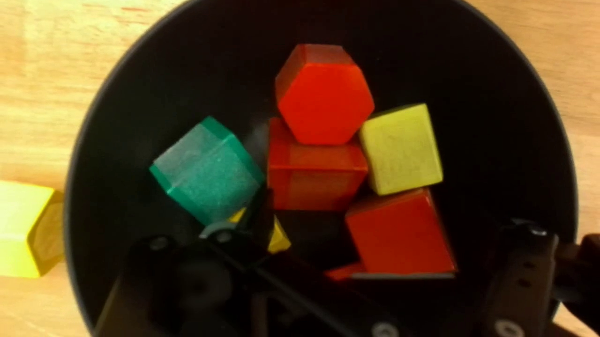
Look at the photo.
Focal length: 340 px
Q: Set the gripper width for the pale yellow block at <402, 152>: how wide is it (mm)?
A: 28 mm
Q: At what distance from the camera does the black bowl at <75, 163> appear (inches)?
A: 4.1 in
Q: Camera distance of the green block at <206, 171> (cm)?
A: 14.2 cm
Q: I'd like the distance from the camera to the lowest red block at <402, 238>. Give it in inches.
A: 5.8 in
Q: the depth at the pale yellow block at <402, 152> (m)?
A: 0.142 m
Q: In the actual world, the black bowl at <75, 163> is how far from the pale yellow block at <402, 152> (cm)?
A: 11.7 cm
